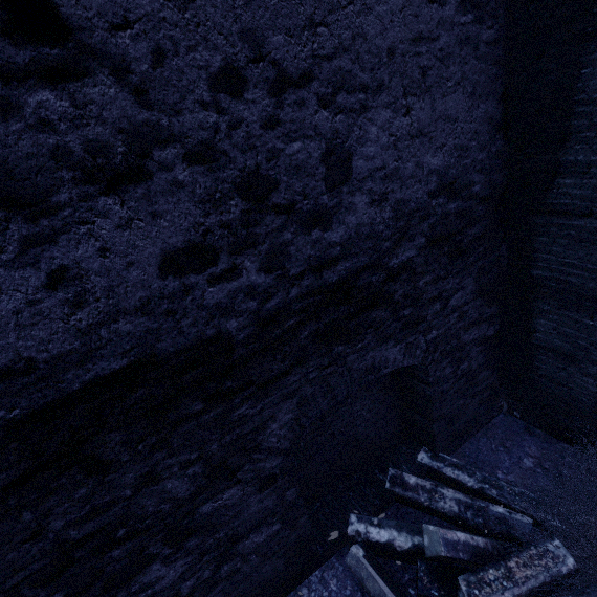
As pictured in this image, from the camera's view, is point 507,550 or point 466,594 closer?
point 466,594

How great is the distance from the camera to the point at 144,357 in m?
1.64

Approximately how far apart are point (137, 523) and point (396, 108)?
285 cm

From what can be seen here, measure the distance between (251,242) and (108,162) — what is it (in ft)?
2.41

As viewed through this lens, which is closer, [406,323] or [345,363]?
[345,363]

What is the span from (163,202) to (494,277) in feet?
9.41

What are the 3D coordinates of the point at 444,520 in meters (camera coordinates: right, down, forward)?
(1.24, 1.90, 2.92)

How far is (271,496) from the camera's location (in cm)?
233

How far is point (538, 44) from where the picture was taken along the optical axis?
7.68 ft

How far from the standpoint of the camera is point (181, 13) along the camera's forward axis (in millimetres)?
1374

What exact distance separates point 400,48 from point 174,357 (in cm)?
217

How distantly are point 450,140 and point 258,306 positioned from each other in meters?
1.79

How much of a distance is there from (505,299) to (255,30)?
305 cm

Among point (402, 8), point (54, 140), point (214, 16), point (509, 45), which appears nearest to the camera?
point (54, 140)

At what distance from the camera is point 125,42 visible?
1.30 metres

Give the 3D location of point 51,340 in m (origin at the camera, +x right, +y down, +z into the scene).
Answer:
(-1.07, 0.18, 1.41)

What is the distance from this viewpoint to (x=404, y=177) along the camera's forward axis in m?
2.24

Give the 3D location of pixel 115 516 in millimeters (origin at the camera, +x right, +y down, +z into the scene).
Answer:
(-986, 1174, 1761)

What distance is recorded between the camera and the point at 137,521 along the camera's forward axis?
6.02 ft

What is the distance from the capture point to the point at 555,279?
285 centimetres

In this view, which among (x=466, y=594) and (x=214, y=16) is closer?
(x=214, y=16)

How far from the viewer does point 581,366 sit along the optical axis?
9.64ft

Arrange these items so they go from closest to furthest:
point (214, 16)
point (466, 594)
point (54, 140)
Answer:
point (54, 140), point (214, 16), point (466, 594)
